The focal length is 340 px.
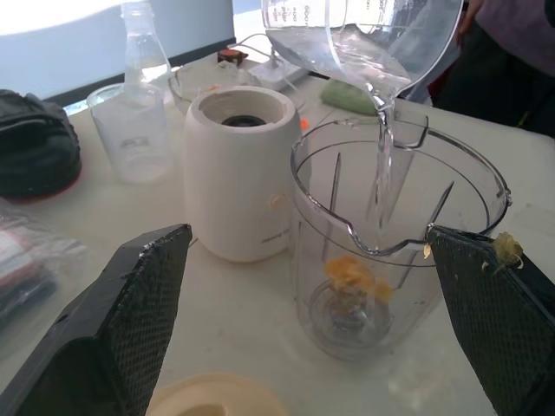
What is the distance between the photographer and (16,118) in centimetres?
43.0

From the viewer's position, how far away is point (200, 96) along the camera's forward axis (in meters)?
0.344

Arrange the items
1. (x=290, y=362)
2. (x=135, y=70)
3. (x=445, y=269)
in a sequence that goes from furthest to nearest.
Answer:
(x=135, y=70), (x=290, y=362), (x=445, y=269)

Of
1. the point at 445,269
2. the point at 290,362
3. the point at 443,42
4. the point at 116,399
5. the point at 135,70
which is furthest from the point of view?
the point at 135,70

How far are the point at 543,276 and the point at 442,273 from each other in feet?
0.098

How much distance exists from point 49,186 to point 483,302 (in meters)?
0.508

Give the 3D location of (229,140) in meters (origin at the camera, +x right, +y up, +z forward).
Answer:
(-0.038, 0.058, 0.297)

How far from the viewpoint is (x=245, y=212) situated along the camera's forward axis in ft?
1.087

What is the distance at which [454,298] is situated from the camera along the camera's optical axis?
87 mm

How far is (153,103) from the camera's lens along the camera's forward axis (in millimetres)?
438

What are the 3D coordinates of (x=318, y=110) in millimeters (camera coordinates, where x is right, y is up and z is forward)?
(90, 191, 672)

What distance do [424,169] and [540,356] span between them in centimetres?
21.4

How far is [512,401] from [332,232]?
0.386 ft

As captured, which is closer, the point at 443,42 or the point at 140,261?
the point at 140,261

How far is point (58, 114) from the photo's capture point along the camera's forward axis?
48.9 centimetres

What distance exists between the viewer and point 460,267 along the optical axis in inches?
3.29

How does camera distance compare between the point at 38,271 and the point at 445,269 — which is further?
the point at 38,271

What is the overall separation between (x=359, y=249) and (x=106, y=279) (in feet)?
0.433

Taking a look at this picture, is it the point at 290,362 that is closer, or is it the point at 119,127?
the point at 290,362

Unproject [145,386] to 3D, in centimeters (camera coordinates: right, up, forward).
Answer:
(-2.6, -3.7, 6.9)

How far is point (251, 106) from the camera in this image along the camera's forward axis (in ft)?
1.187

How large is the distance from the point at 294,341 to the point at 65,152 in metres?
0.388

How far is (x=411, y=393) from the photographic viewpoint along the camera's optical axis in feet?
0.905
